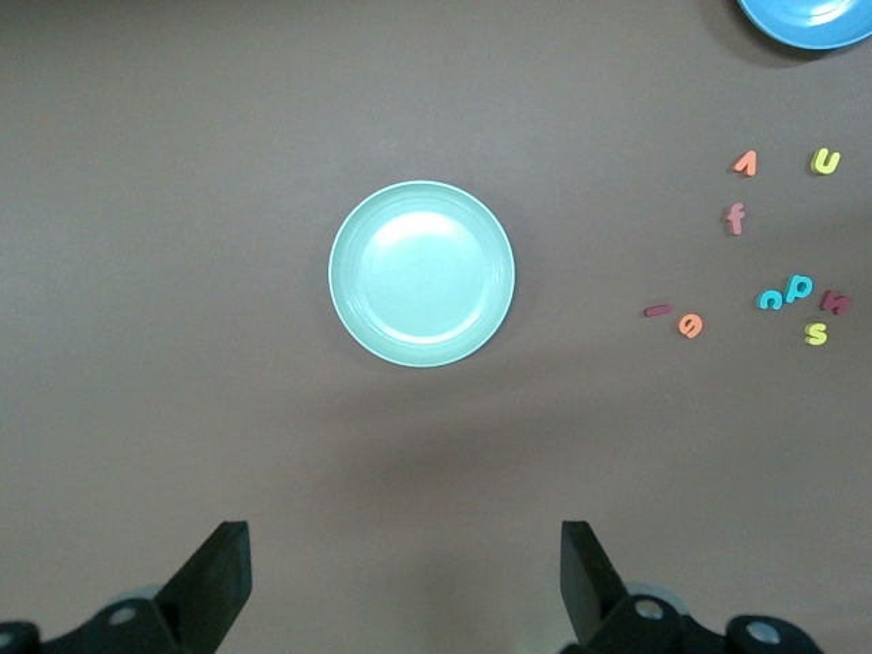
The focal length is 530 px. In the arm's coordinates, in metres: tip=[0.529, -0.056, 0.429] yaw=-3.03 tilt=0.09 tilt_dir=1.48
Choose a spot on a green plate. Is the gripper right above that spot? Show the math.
Green plate: pixel (423, 265)
Spot straight below the gripper: (438, 320)
Error right in the image ≈ -0.015 m
Error up in the image ≈ 0.060 m
Image right, in the arm's axes = (cos(yaw), sin(yaw)) = (cos(-3.03), sin(-3.03)) = (-0.994, -0.111)
Image up, in the arm's axes = (-sin(yaw), cos(yaw)) = (0.111, -0.994)
Move = error right × image right + error up × image up = -0.015 × (-0.994, -0.111) + 0.060 × (0.111, -0.994) = (0.022, -0.058) m
New position = tip + move = (0.529, -0.056) + (0.022, -0.058) = (0.551, -0.114) m
Distance to move = √(0.022² + (-0.058)²) = 0.062 m
Lined up (within 0.02 m)? 0.062 ≥ 0.02, so no
